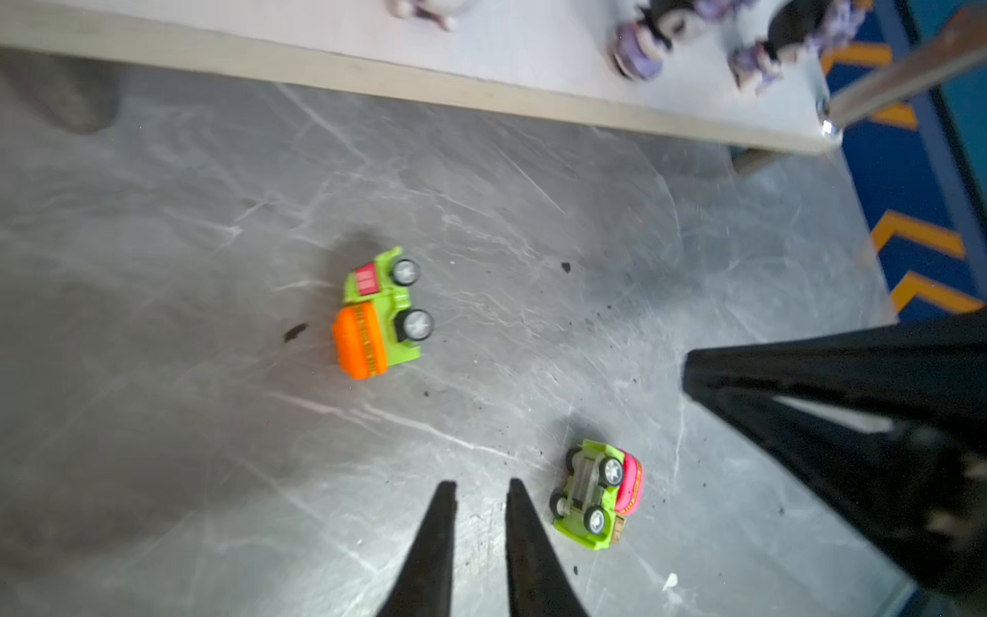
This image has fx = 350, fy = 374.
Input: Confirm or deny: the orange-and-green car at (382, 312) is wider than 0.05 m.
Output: Nope
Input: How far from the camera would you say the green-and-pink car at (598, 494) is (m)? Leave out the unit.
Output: 0.172
